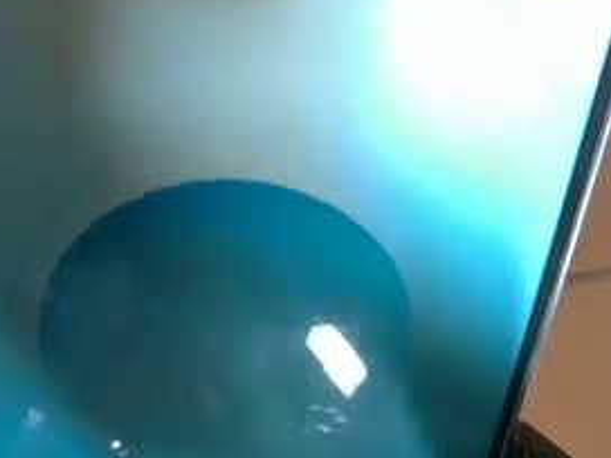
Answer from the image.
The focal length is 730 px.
- Depth of the spot at pixel x=567, y=16 from the viewer (mm)?
= 68
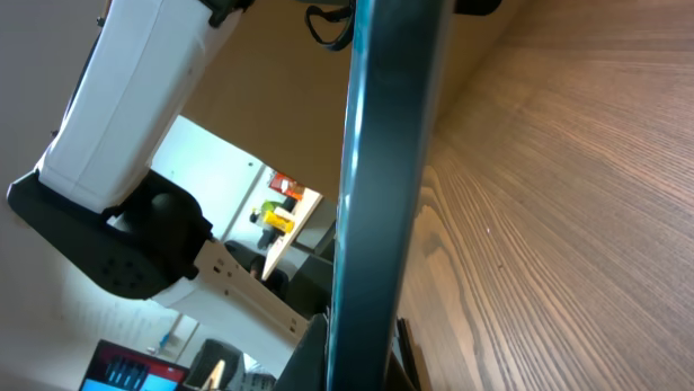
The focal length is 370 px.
- Depth of the spot at pixel x=554, y=264 from the viewer (mm)?
= 394
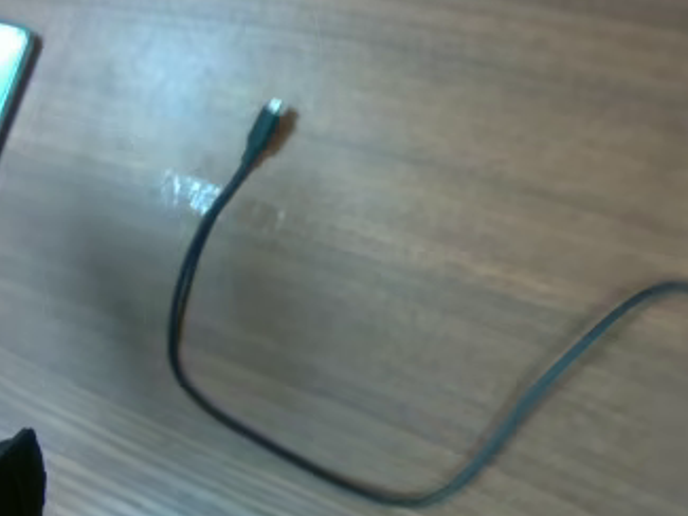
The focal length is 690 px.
- Depth of the spot at pixel x=655, y=208 from the viewer (mm)?
= 325
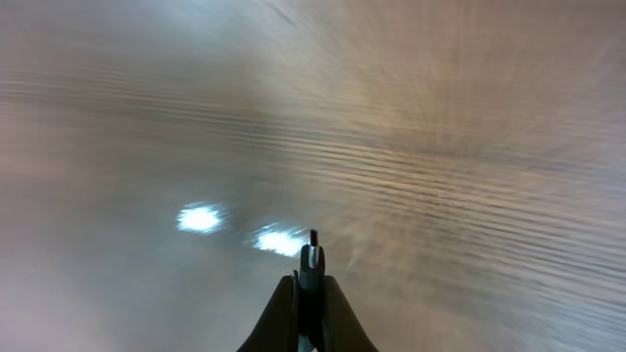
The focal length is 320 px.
- Depth of the spot at pixel x=45, y=183 from the viewer (mm)?
= 197
